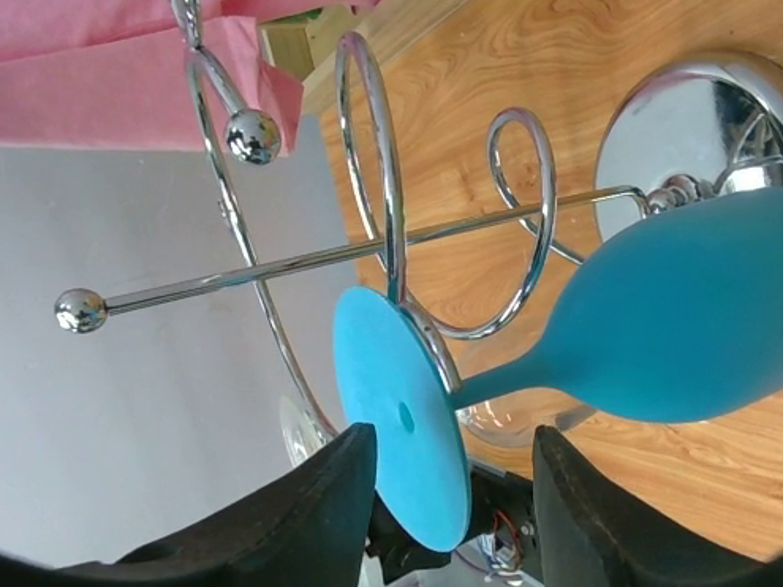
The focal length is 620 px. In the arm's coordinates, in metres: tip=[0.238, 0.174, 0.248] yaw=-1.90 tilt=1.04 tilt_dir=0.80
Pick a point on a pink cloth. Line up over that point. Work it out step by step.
Pink cloth: pixel (81, 64)
Spot straight below the gripper: (664, 363)
Error right in the image: about -0.358 m
Error up in the image: about 0.072 m
Image right, in the arm's axes = (cos(yaw), sin(yaw)) = (cos(-1.90), sin(-1.90)) = (-0.323, -0.946)
Image up, in the arm's axes = (-sin(yaw), cos(yaw)) = (0.946, -0.323)
Move = error right * image right + error up * image up = -0.358 * (-0.323, -0.946) + 0.072 * (0.946, -0.323) = (0.184, 0.315) m
Goal = tip + move = (0.238, 0.174) + (0.184, 0.315) = (0.422, 0.489) m
Distance to move = sqrt(0.184^2 + 0.315^2) = 0.365 m
Lined up to begin with (within 0.02 m)? 0.365 >= 0.02, so no
